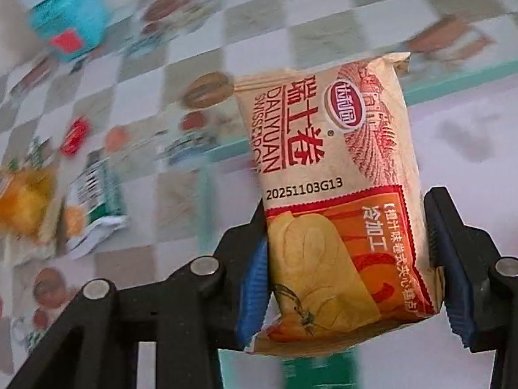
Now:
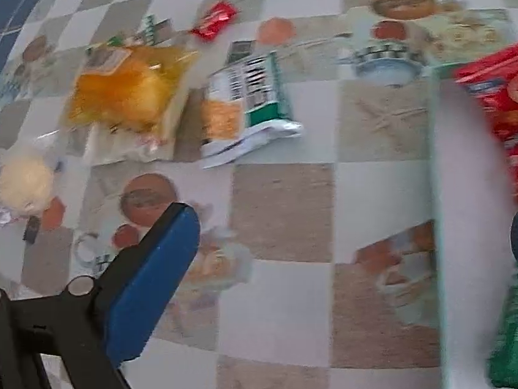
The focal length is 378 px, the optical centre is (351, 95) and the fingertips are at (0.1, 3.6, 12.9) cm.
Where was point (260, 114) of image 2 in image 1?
[95, 214]
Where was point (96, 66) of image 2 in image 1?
out of view
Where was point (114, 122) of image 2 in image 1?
[17, 232]
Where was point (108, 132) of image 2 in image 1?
[16, 239]
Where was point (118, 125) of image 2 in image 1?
[20, 233]
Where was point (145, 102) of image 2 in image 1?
[25, 216]
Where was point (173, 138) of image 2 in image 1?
[54, 238]
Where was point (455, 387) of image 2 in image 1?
out of view
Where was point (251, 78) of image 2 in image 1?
[89, 186]
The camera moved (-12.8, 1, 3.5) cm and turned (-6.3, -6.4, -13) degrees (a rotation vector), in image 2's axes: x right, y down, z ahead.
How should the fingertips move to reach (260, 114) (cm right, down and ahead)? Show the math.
Match in image 1: (95, 214)
Lens distortion: too large to triangulate
Depth ~ 22.4 cm
Right of the camera ~ -5.6 cm
Down from the camera ~ 1.1 cm
From the fingertips = (right, down, depth) - fingertips = (-5.6, 1.1, 22.4) - (0.1, 3.6, 12.9) = (-5.7, -2.5, 9.5) cm
Would closing now pinch that exact spot? no
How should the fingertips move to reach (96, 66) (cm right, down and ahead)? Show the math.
Match in image 1: out of view, so can't triangulate
Depth ~ 21.9 cm
Right of the camera ~ -17.8 cm
Down from the camera ~ -2.0 cm
From the fingertips = (right, down, depth) - fingertips = (-17.8, -2.0, 21.9) - (0.1, 3.6, 12.9) = (-17.9, -5.6, 9.0) cm
Would closing now pinch that exact spot? no
